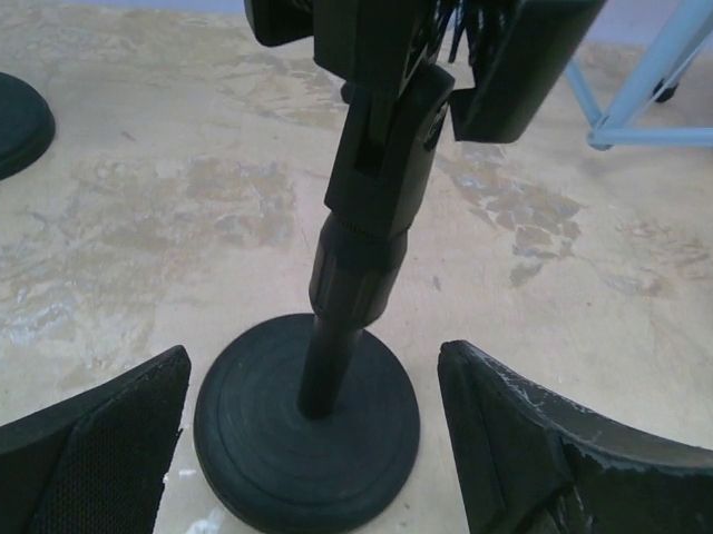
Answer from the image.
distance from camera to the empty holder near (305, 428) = 22 centimetres
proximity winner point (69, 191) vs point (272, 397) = Point (272, 397)
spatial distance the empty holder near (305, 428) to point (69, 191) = 21 centimetres
